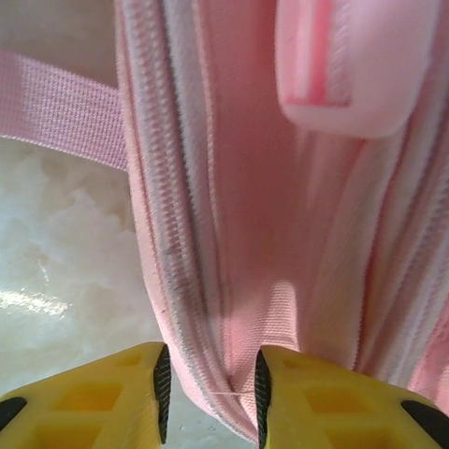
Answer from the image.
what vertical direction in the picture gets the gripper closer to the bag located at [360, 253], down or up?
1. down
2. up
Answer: 2
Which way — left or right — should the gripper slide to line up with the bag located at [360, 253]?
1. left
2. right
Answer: 2
